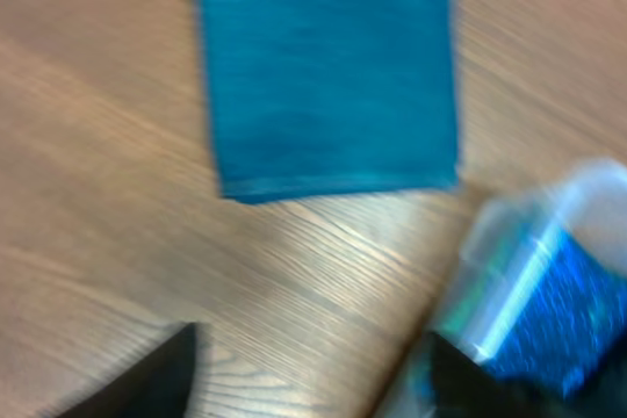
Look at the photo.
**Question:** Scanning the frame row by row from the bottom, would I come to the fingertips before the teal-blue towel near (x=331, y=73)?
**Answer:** Yes

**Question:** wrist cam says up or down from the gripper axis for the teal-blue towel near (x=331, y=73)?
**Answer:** Up

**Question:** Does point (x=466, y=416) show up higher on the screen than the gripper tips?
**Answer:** No

